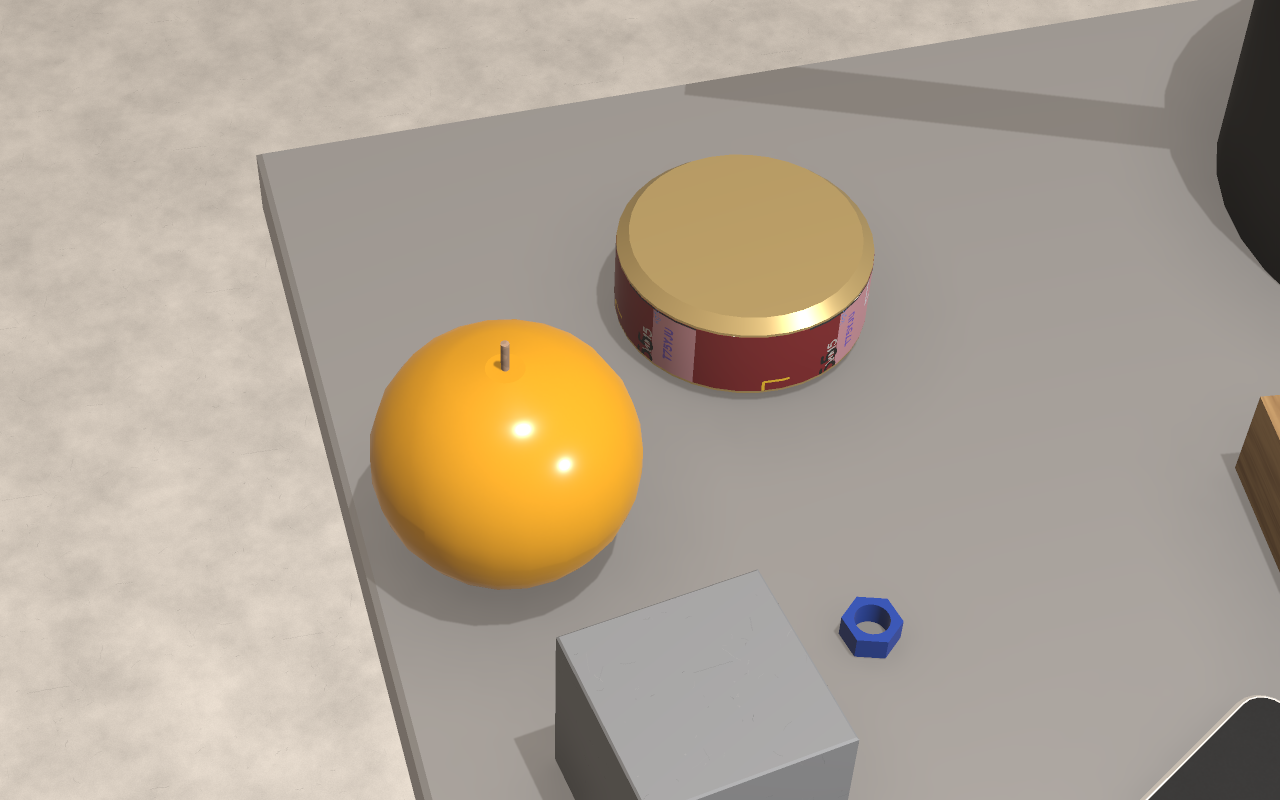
Operator: What's the distance from my viewpoint to the can located at (x=742, y=273)?
Robot: 28.3 in
Operator: So how far is the nut located at (x=874, y=614) from the can located at (x=742, y=273)?
Robot: 4.8 in
Operator: Quick one: depth of the point at (x=655, y=327)?
Robot: 28.3 in
Operator: Depth of the nut located at (x=874, y=614) from the viewer?
Robot: 26.3 in
